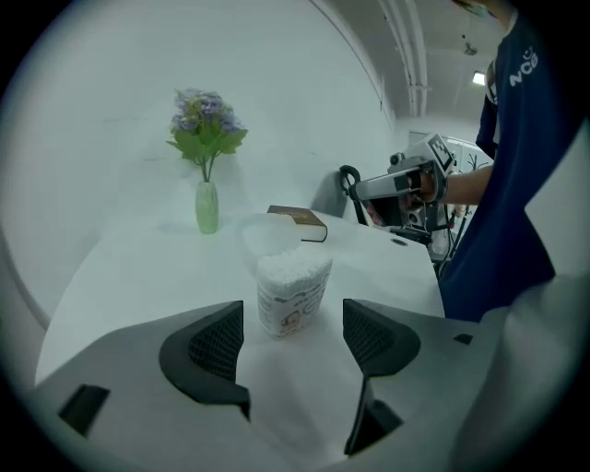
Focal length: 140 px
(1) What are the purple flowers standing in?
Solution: A light green vase
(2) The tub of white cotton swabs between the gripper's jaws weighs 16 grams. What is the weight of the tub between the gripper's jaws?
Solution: 16 grams
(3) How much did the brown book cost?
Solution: Can't tell from the photo
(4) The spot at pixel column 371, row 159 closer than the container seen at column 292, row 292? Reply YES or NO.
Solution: NO
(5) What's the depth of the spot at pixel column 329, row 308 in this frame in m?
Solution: 0.161 meters
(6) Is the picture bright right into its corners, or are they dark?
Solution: The corners are dark
